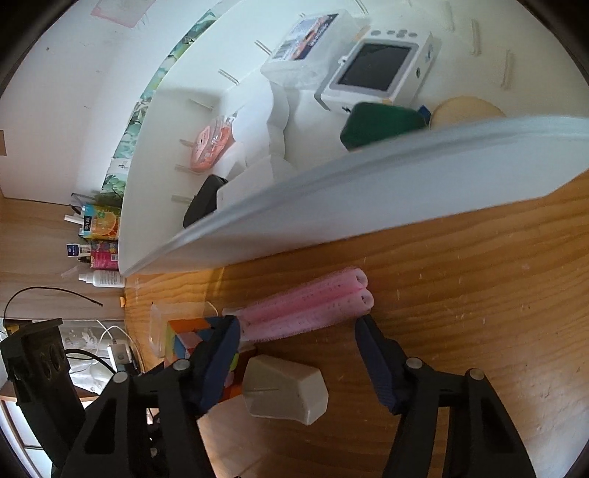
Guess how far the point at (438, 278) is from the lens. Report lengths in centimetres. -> roughly 10.0 centimetres
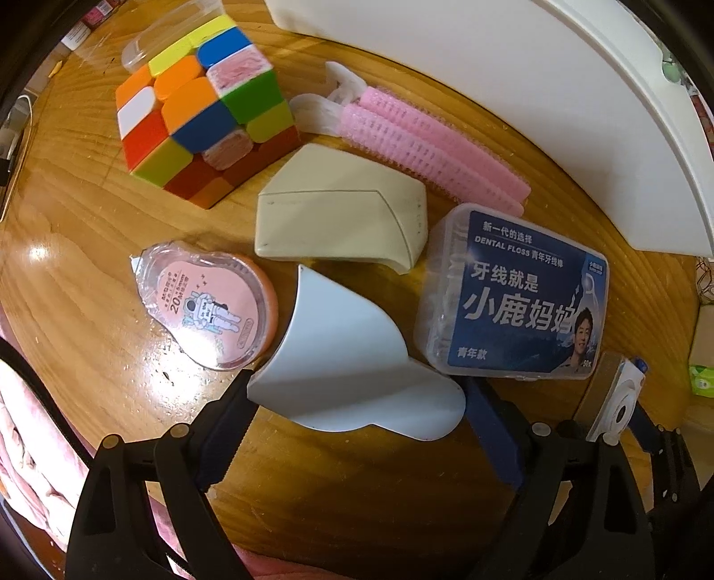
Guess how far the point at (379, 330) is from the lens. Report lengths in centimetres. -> roughly 8.7 centimetres
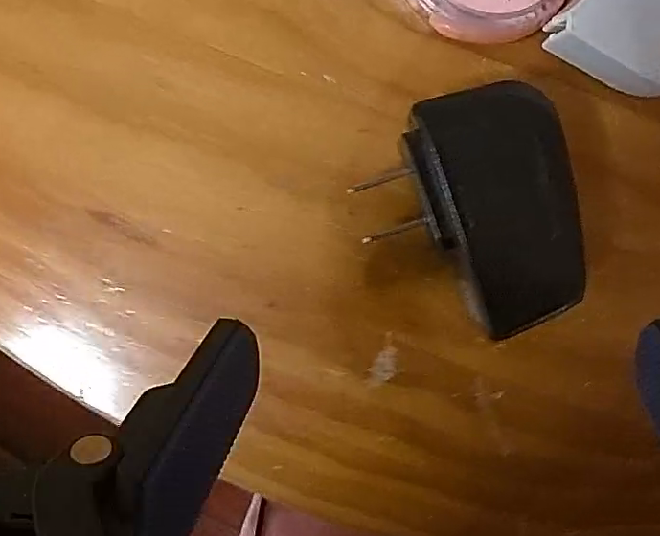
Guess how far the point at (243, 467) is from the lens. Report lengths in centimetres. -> roughly 16.8 centimetres
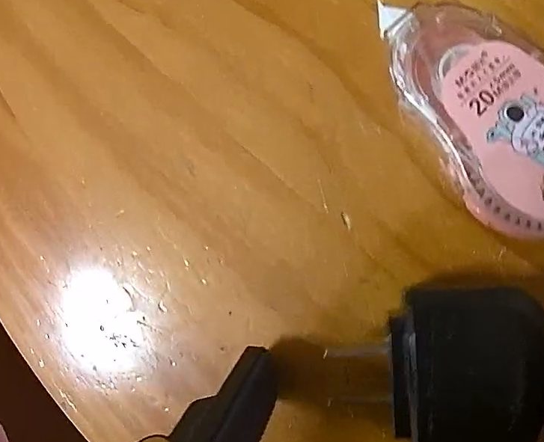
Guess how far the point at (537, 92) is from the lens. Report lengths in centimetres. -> roughly 9.4 centimetres
